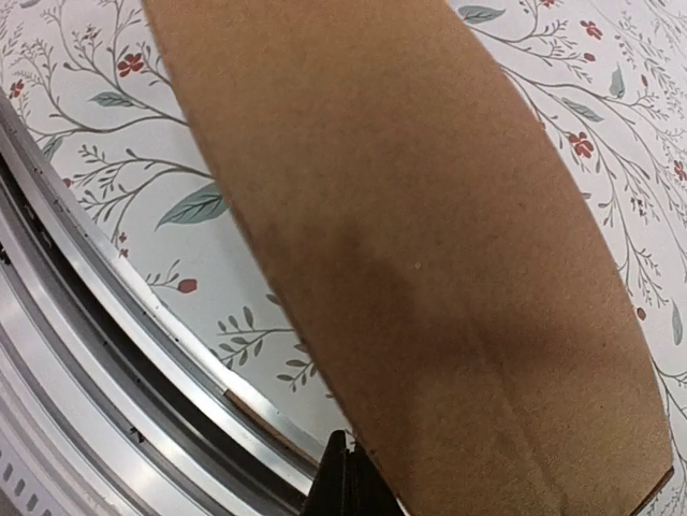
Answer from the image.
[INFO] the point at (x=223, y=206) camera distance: 142 millimetres
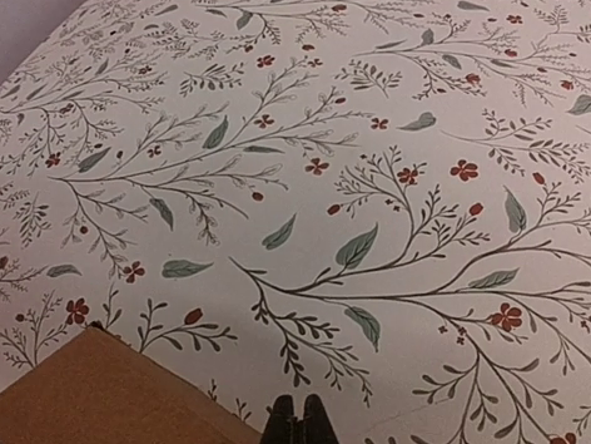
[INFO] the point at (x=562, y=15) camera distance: 323 millimetres
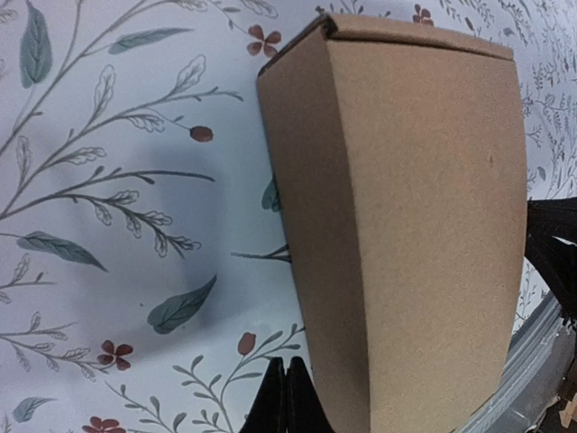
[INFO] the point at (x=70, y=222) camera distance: 87 millimetres
